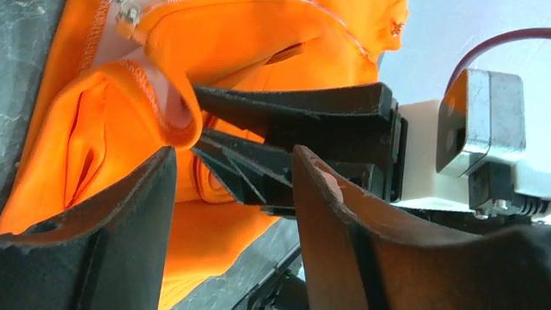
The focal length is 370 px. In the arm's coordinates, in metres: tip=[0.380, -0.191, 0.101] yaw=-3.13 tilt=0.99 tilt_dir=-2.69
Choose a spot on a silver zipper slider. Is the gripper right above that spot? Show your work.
Silver zipper slider: pixel (128, 13)
Going straight down, the gripper lands at: (115, 99)
Error right in the image ≈ 0.024 m
Error up in the image ≈ 0.037 m
Image right, in the arm's axes = (cos(yaw), sin(yaw)) = (cos(-3.13), sin(-3.13)) = (-1.000, -0.012)
Image up, in the arm's axes = (-sin(yaw), cos(yaw)) = (0.012, -1.000)
Move = error right × image right + error up × image up = 0.024 × (-1.000, -0.012) + 0.037 × (0.012, -1.000) = (-0.024, -0.037) m
New position = tip + move = (0.380, -0.191) + (-0.024, -0.037) = (0.356, -0.228) m
Distance to move = √((-0.024)² + (-0.037)²) = 0.044 m
Lined up (within 0.02 m)? 0.044 ≥ 0.02, so no
